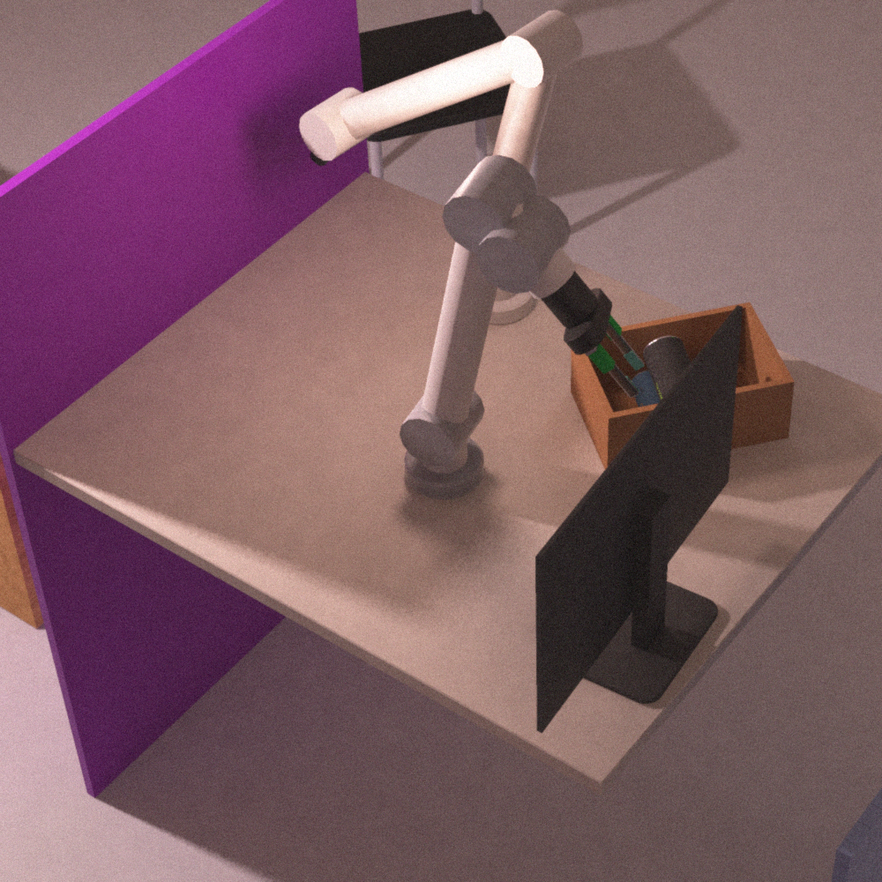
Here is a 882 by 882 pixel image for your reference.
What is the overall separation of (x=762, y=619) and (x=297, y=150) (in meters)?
1.38

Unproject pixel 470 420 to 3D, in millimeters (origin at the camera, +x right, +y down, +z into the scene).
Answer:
(45, -32, 3177)

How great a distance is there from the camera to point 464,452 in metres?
3.22

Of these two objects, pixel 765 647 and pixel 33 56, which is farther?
pixel 33 56

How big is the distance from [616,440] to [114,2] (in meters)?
3.33

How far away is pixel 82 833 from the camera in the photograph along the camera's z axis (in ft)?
12.84

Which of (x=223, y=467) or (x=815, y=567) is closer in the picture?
(x=223, y=467)

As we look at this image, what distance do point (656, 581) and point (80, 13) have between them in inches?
144.18

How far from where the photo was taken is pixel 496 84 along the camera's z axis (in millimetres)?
3164

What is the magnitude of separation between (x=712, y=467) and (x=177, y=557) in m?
1.23

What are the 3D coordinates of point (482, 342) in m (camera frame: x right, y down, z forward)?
(0.061, -0.143, 3.037)

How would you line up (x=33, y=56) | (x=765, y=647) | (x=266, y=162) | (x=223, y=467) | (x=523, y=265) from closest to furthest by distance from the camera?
(x=523, y=265) < (x=223, y=467) < (x=266, y=162) < (x=765, y=647) < (x=33, y=56)

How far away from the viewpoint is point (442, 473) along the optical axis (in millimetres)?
3222

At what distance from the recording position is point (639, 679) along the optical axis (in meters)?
2.94

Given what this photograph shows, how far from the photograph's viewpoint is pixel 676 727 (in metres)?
4.04

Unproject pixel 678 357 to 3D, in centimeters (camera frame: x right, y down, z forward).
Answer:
(37.1, -13.0, 324.8)

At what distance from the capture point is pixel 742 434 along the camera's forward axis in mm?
3269

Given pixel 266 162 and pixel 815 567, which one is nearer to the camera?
pixel 266 162

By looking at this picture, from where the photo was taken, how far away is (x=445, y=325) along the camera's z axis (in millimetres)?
3005

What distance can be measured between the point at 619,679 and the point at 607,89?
2.98 m

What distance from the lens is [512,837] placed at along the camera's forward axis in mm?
3869

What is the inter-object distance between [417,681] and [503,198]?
2.296 ft

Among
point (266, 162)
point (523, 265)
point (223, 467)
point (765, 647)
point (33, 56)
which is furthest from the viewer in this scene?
point (33, 56)
